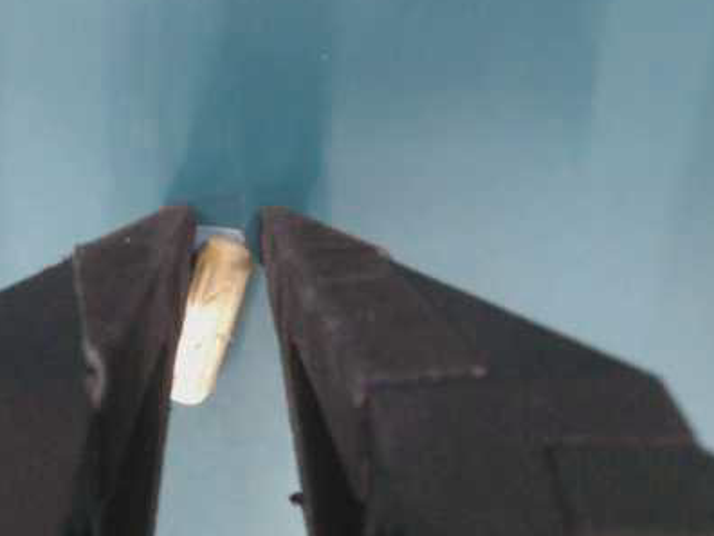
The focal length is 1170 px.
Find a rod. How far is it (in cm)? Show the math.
Location: (211, 318)
Endpoints: (195, 405), (230, 230)
Size in the image = √((230 - 195)² + (405 - 230)²) = 178 px
Actual size ≈ 2.4 cm
Depth = focal length × actual size / size in the image = 1170 × 2.4 / 178 = 15.8 cm
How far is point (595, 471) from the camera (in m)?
0.078
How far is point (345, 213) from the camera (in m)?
0.151
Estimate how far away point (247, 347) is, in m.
0.157
